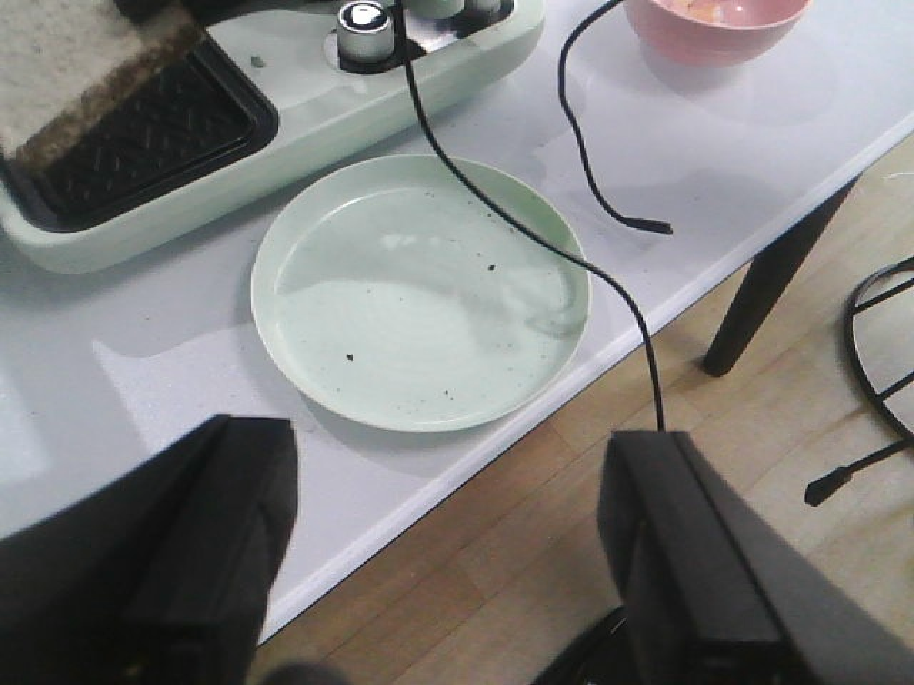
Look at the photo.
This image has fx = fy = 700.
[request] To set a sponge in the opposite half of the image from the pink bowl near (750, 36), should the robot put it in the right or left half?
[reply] left
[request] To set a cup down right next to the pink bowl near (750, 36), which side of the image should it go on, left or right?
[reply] right
